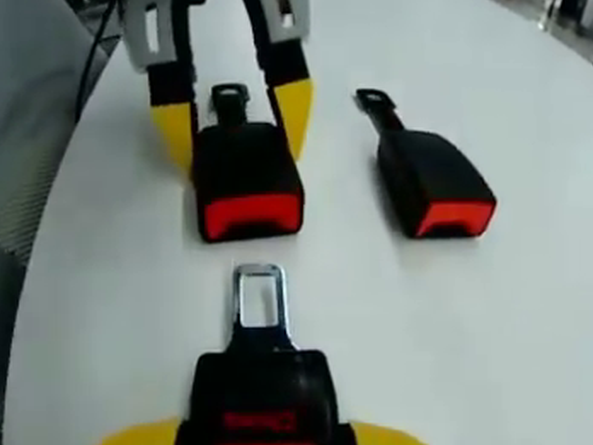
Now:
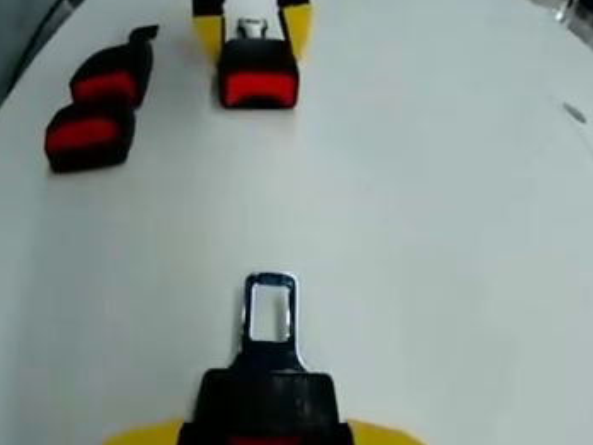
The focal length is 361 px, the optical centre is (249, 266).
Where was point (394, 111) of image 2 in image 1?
[546, 227]
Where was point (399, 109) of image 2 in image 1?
[549, 223]
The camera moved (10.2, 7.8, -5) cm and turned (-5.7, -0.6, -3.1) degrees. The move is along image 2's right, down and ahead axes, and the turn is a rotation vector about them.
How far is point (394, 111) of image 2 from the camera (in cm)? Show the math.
In image 1: (546, 227)
Lens distortion: too large to triangulate
Estimated depth ≈ 22.8 cm
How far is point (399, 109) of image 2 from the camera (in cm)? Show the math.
In image 1: (549, 223)
Lens distortion: too large to triangulate
Estimated depth ≈ 22.9 cm
